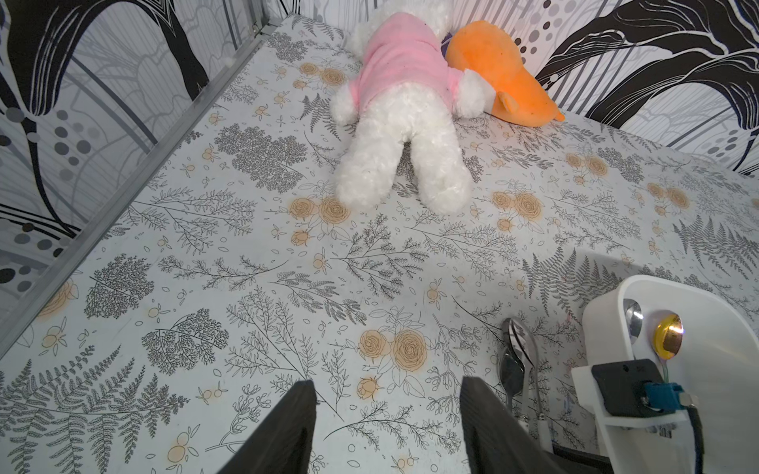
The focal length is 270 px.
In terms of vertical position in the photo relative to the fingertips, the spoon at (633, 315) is further up.
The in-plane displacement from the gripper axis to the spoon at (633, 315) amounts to 29.8 centimetres right and 13.2 centimetres down.
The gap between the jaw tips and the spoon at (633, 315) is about 37.4 centimetres.
